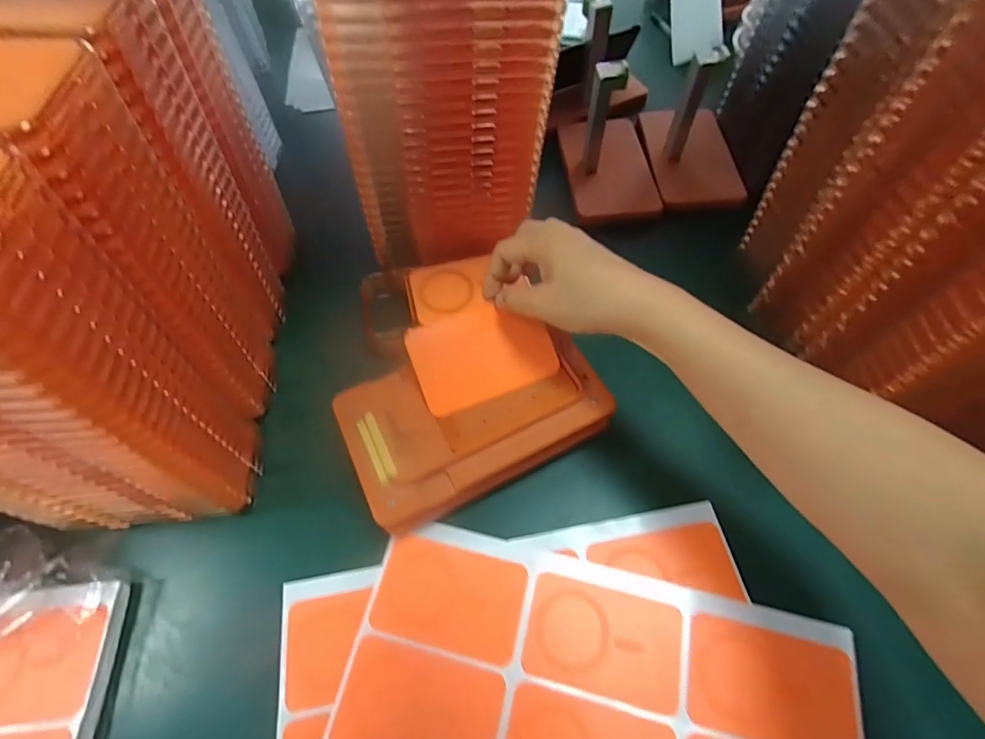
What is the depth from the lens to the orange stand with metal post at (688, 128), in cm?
52.4
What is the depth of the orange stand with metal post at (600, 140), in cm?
51.7
